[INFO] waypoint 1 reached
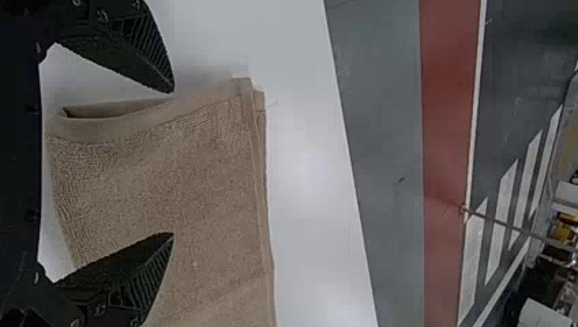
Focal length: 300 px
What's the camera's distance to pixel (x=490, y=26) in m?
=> 2.31 m
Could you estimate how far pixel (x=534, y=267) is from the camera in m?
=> 6.16 m
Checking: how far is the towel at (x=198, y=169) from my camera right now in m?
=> 0.25 m
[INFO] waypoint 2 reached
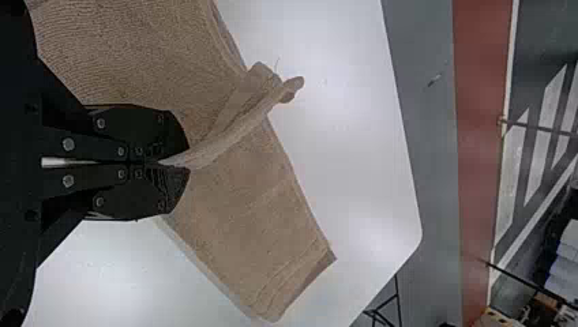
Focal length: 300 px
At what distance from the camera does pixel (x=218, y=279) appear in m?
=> 0.40 m
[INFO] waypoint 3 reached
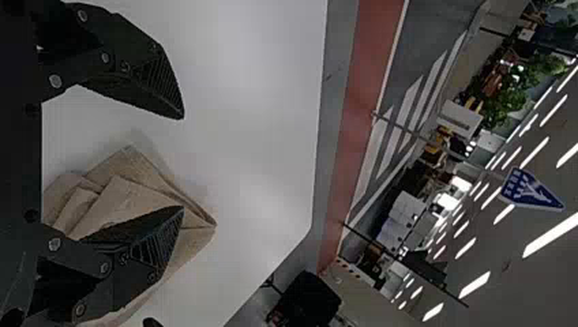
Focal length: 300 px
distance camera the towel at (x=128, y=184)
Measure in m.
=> 0.29 m
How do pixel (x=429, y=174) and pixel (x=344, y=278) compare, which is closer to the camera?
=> Pixel (x=344, y=278)
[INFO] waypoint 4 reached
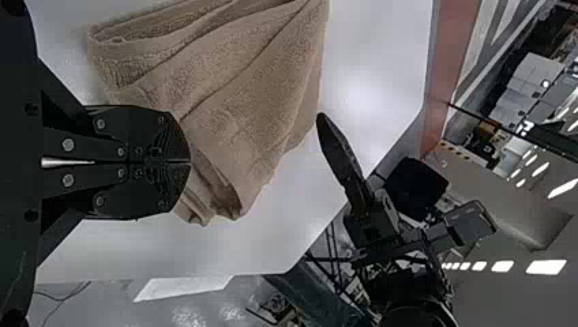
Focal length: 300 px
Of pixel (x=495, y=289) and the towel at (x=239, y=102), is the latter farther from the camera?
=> No
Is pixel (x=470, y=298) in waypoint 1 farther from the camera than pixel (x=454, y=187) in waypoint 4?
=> No
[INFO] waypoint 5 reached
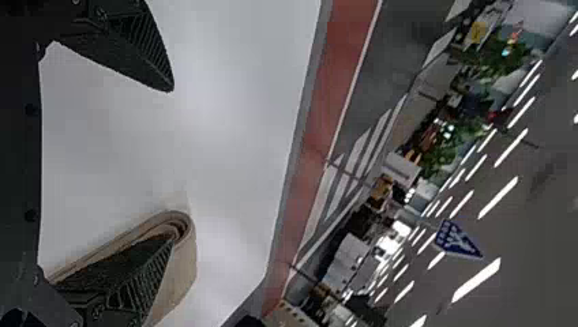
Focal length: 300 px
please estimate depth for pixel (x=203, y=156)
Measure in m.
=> 0.39 m
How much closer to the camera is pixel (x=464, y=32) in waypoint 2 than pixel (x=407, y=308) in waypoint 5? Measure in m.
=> 3.30 m
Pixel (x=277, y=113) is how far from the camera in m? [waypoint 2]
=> 0.37 m
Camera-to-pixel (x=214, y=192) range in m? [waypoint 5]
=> 0.47 m
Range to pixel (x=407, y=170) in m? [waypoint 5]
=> 6.94 m
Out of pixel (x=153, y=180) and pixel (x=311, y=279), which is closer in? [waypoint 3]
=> Pixel (x=153, y=180)
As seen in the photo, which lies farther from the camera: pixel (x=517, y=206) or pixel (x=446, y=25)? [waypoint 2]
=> Pixel (x=517, y=206)
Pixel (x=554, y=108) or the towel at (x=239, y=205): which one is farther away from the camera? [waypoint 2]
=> Pixel (x=554, y=108)
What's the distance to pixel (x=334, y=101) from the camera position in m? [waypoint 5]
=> 2.96 m
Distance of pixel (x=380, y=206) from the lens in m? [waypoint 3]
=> 7.46 m
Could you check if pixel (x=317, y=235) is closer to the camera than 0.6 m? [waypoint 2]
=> Yes
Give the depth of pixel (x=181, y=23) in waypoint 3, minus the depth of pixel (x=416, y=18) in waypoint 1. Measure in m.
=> -1.47 m
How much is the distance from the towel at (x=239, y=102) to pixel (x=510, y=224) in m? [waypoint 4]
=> 5.79 m
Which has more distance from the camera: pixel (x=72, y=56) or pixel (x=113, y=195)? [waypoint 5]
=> Pixel (x=113, y=195)
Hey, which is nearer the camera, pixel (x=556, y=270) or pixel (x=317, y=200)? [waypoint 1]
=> Pixel (x=317, y=200)
